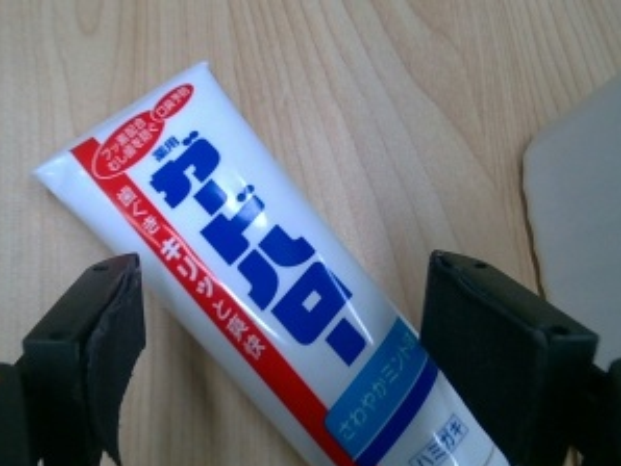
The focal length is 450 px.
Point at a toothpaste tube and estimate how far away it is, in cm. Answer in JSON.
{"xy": [263, 302], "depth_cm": 10.5}
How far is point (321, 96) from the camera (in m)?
0.156
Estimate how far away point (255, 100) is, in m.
0.152
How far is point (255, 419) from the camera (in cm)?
12.6
